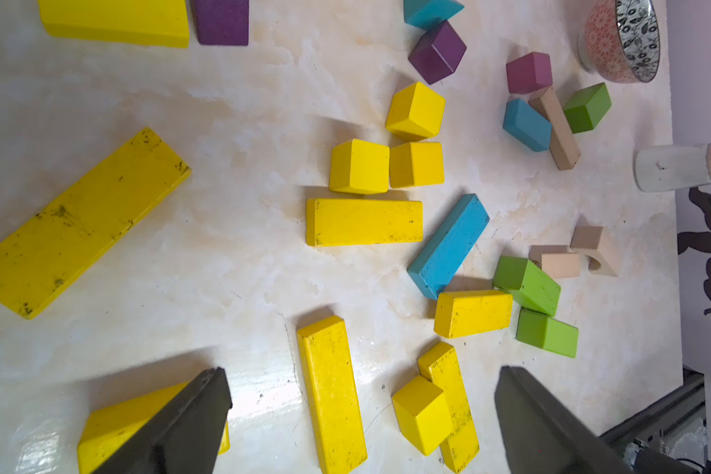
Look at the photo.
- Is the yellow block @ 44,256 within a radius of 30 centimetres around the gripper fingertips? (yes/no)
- Yes
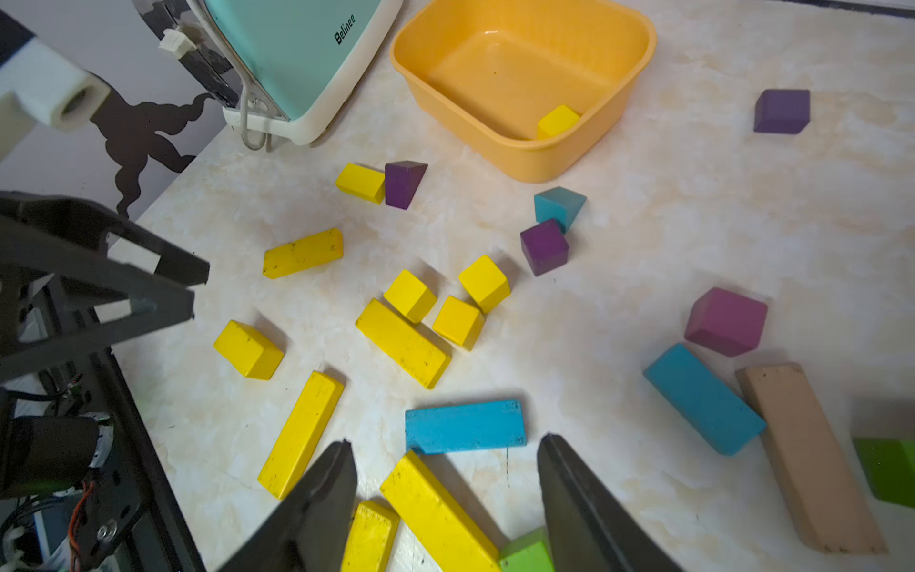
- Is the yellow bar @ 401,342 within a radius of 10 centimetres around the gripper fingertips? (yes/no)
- No
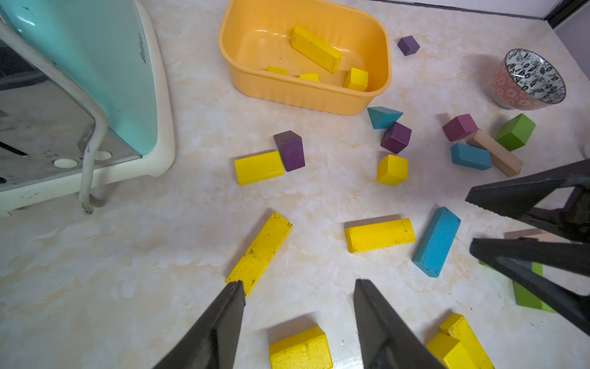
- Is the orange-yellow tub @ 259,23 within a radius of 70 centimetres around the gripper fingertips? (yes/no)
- Yes
